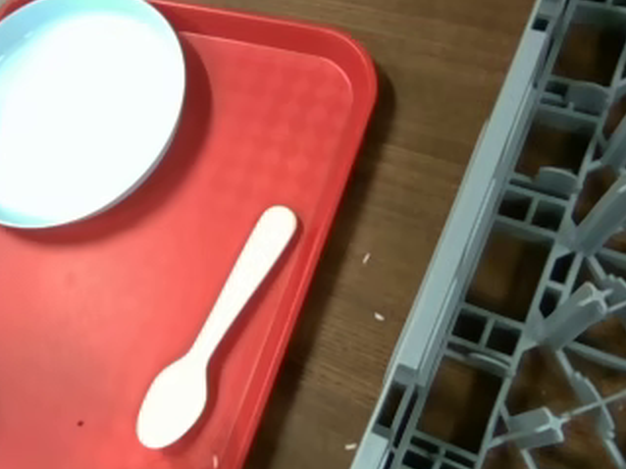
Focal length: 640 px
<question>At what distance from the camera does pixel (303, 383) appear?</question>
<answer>Around 35 cm</answer>
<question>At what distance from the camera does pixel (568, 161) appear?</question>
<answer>Around 37 cm</answer>
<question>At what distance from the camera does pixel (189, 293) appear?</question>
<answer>Around 38 cm</answer>
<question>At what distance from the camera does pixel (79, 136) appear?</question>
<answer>Around 43 cm</answer>
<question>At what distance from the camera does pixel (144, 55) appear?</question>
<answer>Around 44 cm</answer>
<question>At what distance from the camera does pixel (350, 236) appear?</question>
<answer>Around 38 cm</answer>
